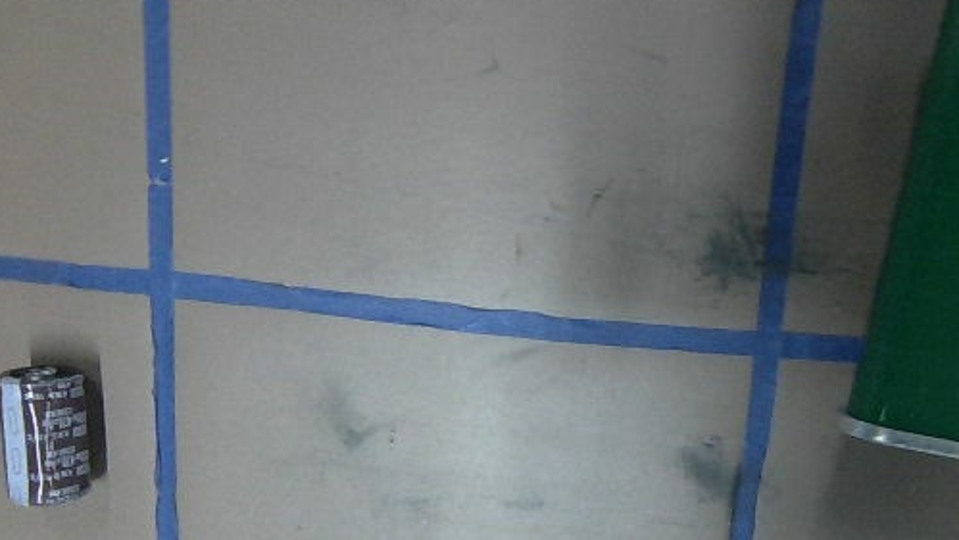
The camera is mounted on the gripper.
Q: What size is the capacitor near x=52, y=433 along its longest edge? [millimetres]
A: approx. 54 millimetres
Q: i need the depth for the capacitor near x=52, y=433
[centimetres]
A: approx. 34.6 centimetres
